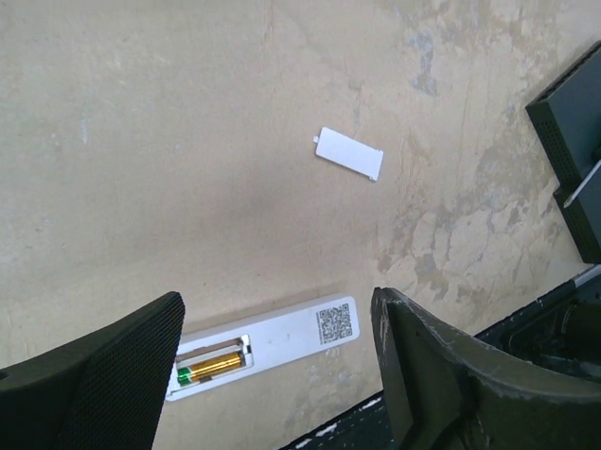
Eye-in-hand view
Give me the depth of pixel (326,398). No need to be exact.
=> The camera is 33 cm from pixel (326,398).
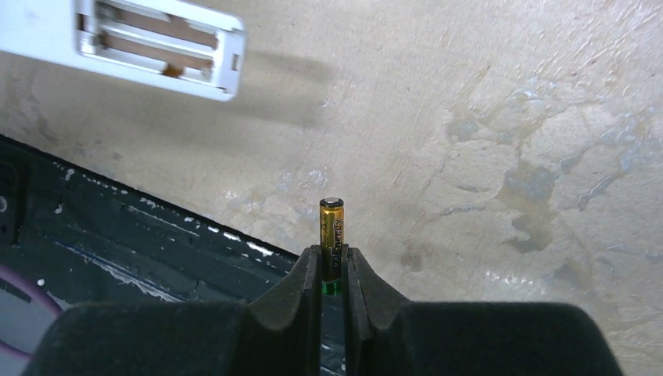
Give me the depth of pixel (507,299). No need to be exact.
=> The camera is 19 cm from pixel (507,299).
